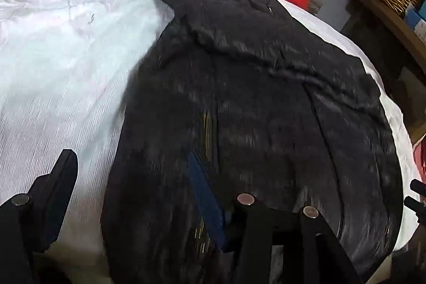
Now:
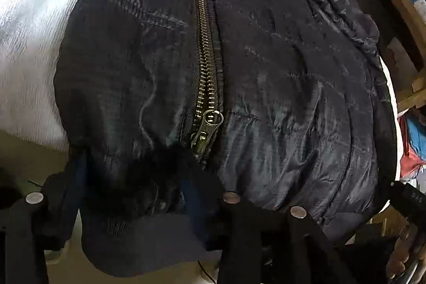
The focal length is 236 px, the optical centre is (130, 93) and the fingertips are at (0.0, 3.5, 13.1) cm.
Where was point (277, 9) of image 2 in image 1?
[274, 121]
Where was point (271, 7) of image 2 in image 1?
[268, 121]
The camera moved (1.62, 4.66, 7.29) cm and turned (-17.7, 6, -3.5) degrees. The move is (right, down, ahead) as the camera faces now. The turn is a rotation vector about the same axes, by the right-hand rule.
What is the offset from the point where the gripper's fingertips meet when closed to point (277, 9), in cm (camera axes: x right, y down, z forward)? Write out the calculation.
Same point in image 1: (274, 121)
Lens distortion: too large to triangulate
Depth by eye ≈ 17.3 cm
Right of the camera ≈ 13.3 cm
Down from the camera ≈ -7.6 cm
Offset = (right, down, depth) - fingertips = (13.3, -7.6, 17.3) - (0.0, 3.5, 13.1) = (13.3, -11.1, 4.2) cm
Between the fingers? no
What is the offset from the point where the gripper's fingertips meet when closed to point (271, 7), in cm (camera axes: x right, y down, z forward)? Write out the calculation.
Same point in image 1: (268, 121)
Lens distortion: too large to triangulate
Depth by eye ≈ 16.9 cm
Right of the camera ≈ 12.3 cm
Down from the camera ≈ -7.5 cm
Offset = (right, down, depth) - fingertips = (12.3, -7.5, 16.9) - (0.0, 3.5, 13.1) = (12.3, -11.0, 3.8) cm
Between the fingers? no
